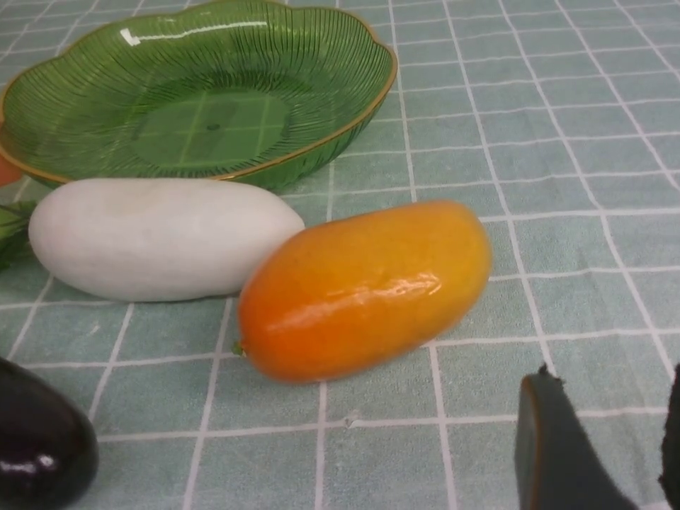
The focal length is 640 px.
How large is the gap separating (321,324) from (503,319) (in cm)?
9.9

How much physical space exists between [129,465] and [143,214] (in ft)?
0.345

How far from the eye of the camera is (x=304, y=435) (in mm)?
254

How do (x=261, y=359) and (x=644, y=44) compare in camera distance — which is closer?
(x=261, y=359)

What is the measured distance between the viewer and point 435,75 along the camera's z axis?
0.479 m

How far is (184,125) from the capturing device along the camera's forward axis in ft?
1.456

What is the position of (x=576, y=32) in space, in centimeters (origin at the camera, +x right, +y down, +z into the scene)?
(18.9, -17.8, 51.3)

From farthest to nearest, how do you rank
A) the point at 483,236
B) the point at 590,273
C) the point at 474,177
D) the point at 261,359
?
the point at 474,177 → the point at 590,273 → the point at 483,236 → the point at 261,359

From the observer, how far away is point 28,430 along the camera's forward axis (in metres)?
0.214

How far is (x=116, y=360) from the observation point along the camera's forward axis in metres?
0.294

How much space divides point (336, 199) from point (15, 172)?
0.680ft

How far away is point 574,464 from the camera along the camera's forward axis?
7.9 cm

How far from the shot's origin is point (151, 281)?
29.3 cm

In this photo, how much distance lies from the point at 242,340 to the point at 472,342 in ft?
0.337

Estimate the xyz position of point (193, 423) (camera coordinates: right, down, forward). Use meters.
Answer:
(-0.060, 0.069, 0.264)

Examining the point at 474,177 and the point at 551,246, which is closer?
the point at 551,246

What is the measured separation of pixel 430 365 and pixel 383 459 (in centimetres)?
4.9

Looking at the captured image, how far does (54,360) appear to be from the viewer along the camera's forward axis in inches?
11.75

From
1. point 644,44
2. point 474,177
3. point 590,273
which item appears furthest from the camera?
point 644,44

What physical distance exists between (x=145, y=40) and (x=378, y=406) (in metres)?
0.350

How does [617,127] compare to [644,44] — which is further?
[644,44]

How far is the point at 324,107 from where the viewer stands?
437 millimetres

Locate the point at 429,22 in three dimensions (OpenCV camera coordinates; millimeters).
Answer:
(77, -200, 556)
